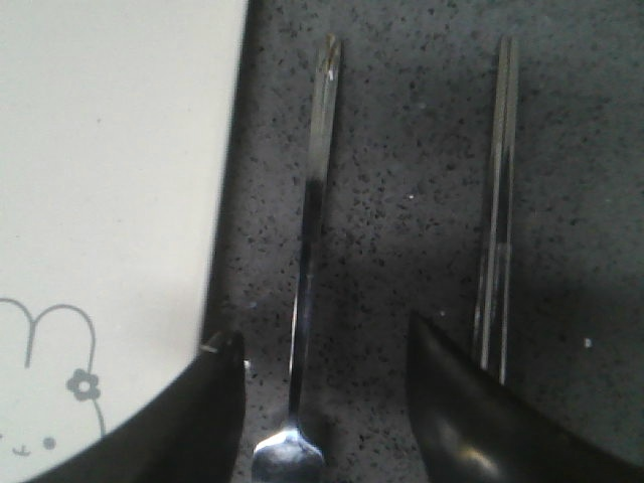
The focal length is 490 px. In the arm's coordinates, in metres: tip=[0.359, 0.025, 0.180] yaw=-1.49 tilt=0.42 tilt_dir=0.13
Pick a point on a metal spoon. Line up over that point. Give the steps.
Metal spoon: pixel (285, 458)
Where the gripper would land: (334, 329)
Gap right in the image ≈ -0.019 m
Gap up in the image ≈ -0.045 m
Image right, in the arm's axes = (cos(yaw), sin(yaw)) = (cos(-1.49), sin(-1.49)) = (0.081, -0.997)
Image up, in the arm's axes = (-sin(yaw), cos(yaw)) = (0.997, 0.081)
Move = gap right × image right + gap up × image up = -0.019 × (0.081, -0.997) + (-0.045) × (0.997, 0.081) = (-0.046, 0.015) m
New position = tip + move = (0.359, 0.025) + (-0.046, 0.015) = (0.313, 0.040) m
Distance to move = √((-0.046)² + 0.015²) = 0.048 m
Lined up to begin with (within 0.02 m)? 0.048 ≥ 0.02, so no
